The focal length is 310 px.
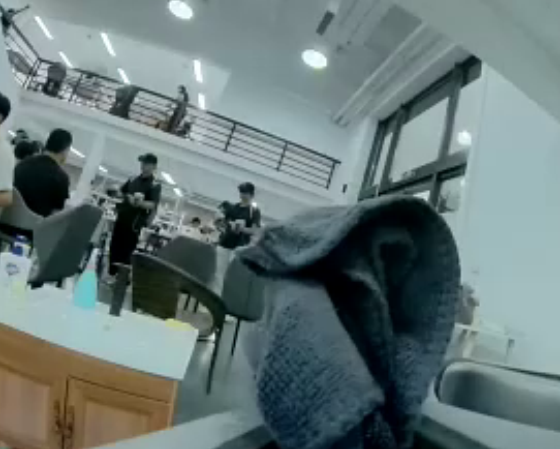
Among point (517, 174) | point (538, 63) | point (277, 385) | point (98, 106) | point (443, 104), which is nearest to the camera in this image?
point (277, 385)

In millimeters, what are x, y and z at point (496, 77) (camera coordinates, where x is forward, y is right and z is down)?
(2819, 2368, -1732)

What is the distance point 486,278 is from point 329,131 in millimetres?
5630

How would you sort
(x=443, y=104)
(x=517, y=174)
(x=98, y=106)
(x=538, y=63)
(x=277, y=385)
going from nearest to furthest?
(x=277, y=385), (x=538, y=63), (x=517, y=174), (x=443, y=104), (x=98, y=106)

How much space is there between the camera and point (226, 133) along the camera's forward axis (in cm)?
689.9

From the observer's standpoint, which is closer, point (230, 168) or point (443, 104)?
point (443, 104)

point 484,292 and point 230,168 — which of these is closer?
point 484,292

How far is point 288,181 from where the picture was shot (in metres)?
6.93

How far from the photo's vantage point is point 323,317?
3.19 inches

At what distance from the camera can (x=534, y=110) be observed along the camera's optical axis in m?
2.20

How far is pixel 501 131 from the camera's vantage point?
2.57 meters

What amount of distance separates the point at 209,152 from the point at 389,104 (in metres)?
3.85

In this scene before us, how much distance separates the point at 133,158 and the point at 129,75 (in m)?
1.85

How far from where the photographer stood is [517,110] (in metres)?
2.40

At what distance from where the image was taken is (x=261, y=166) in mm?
6860

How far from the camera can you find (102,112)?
245.00 inches

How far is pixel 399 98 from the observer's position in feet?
18.05

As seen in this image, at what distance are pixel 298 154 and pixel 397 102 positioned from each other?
8.148 feet

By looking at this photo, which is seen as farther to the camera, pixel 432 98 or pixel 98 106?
pixel 98 106

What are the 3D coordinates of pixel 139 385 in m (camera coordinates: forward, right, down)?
(0.768, -0.390, 0.420)

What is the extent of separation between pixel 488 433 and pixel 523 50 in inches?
93.92

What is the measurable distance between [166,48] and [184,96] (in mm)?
1074

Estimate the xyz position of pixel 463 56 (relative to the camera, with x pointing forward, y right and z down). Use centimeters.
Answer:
(395.4, 270.3, -265.8)
